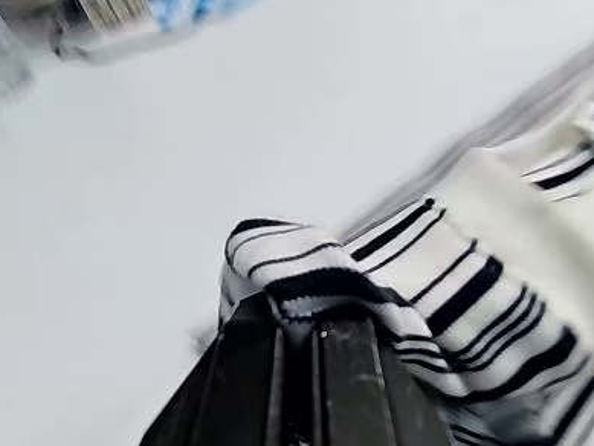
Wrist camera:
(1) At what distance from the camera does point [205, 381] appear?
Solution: 6.5 cm, roughly.
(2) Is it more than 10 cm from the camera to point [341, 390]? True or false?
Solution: False
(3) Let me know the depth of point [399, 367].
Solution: I'd estimate 6.6 cm.
